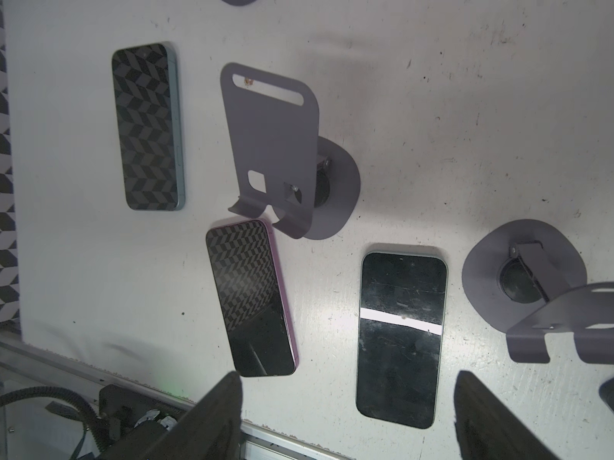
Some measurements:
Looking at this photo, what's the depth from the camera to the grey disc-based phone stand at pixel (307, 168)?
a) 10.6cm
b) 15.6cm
b)
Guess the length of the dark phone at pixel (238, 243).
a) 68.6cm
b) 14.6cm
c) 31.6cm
b)
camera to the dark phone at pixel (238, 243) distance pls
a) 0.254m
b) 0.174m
a)
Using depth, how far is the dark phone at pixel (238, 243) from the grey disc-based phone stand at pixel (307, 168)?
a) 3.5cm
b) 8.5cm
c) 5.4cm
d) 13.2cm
d)
